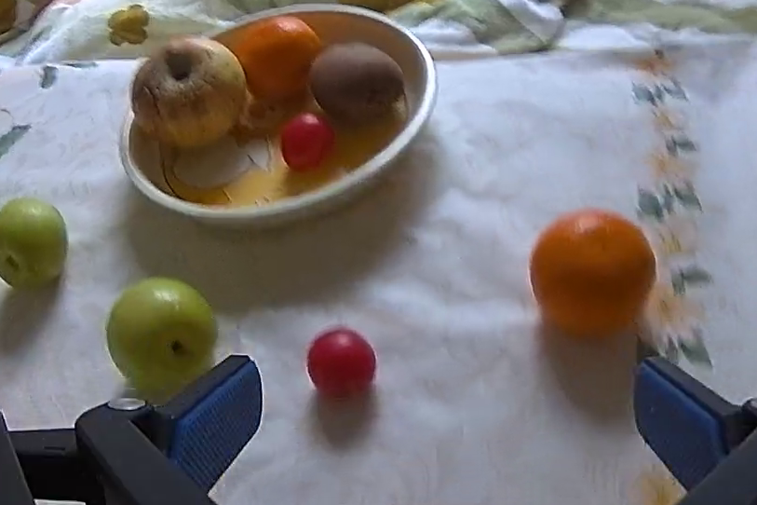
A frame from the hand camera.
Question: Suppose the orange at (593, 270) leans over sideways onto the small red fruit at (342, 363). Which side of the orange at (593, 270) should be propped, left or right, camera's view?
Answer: left

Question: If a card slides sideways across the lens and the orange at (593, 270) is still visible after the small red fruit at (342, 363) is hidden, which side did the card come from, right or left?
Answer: left

